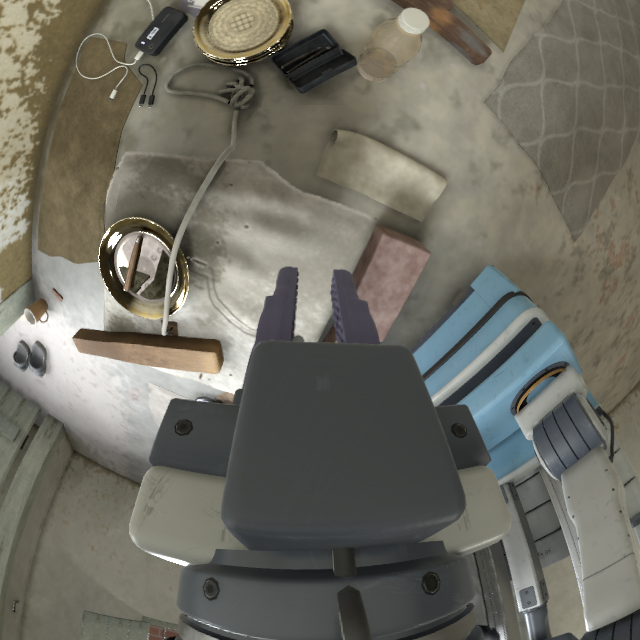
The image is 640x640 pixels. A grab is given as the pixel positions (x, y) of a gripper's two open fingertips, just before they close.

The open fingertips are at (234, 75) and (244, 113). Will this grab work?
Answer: Yes

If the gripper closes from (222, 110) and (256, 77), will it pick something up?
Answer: No

